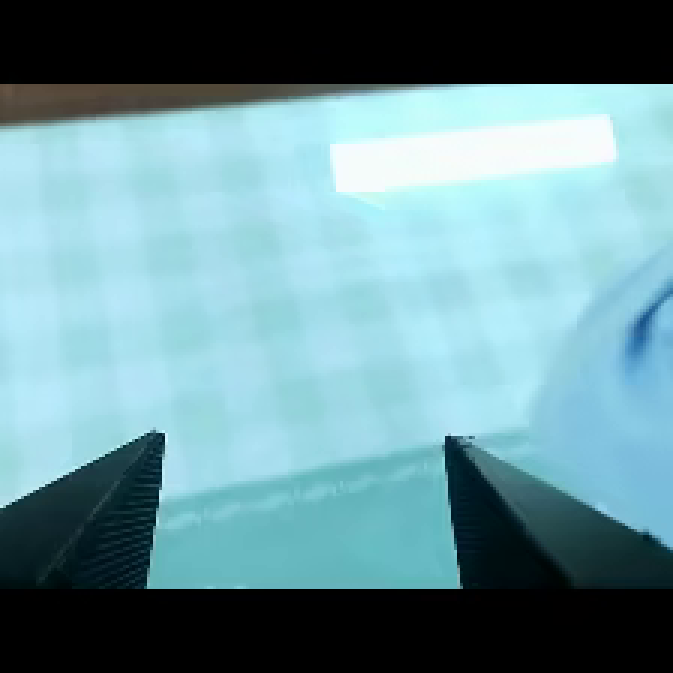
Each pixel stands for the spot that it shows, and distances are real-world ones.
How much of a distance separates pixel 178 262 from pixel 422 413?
235 mm

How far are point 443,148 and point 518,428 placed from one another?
27.7 centimetres

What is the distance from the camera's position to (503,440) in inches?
22.62

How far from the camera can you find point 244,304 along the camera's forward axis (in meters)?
0.592

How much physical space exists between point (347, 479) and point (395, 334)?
0.129 m

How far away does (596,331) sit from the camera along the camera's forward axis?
624 millimetres

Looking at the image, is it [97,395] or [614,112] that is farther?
[614,112]

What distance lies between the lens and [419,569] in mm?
525

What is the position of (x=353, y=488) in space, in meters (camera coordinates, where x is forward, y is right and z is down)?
(0.543, 0.030, 0.105)

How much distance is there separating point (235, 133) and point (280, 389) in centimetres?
25.3

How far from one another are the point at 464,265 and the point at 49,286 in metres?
0.349

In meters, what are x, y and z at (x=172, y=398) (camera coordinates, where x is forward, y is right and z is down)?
(0.553, -0.108, 0.038)

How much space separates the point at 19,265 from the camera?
22.90 inches

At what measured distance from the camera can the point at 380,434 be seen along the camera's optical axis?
0.563 meters

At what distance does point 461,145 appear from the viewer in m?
0.687

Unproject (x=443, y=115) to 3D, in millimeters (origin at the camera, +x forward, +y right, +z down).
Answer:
(701, 126, -226)

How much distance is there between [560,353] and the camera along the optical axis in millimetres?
613

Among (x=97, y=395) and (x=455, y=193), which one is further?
(x=455, y=193)

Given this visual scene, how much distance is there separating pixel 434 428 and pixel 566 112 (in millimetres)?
369

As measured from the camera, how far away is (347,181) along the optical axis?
655 millimetres

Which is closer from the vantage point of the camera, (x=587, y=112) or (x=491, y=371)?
(x=491, y=371)
